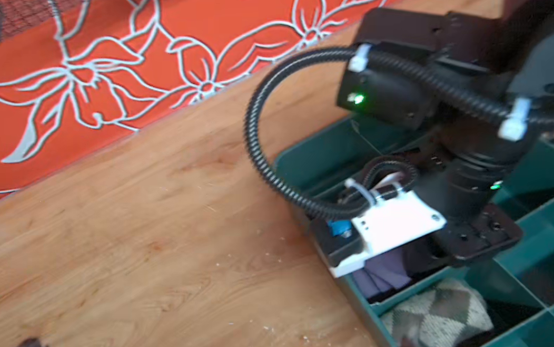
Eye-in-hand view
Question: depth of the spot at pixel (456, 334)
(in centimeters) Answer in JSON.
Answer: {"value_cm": 32.1}

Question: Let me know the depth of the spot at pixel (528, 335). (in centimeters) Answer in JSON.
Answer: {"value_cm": 35.2}

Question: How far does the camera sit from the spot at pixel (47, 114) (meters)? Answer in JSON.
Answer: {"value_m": 0.556}

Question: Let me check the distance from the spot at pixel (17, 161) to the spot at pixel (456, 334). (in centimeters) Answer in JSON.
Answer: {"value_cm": 68.1}

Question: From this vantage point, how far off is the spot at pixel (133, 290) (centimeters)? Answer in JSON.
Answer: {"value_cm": 44.1}

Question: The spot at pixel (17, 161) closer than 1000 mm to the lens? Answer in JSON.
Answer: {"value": true}

